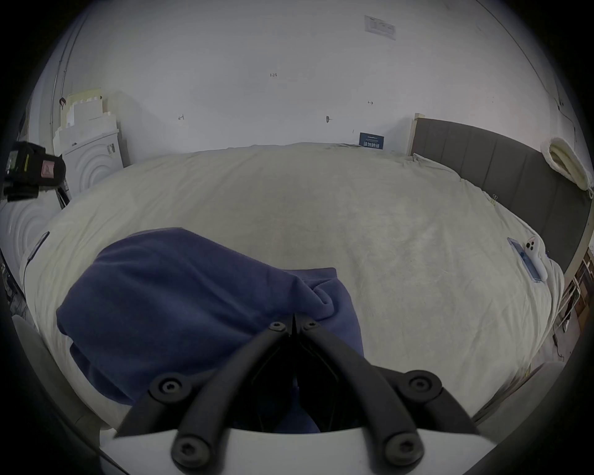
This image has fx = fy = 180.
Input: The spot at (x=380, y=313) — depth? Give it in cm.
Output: About 13.9 cm.
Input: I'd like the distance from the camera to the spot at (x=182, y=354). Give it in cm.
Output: It's 9.8 cm away.
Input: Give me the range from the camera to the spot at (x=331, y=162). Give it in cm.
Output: It's 52.7 cm away.
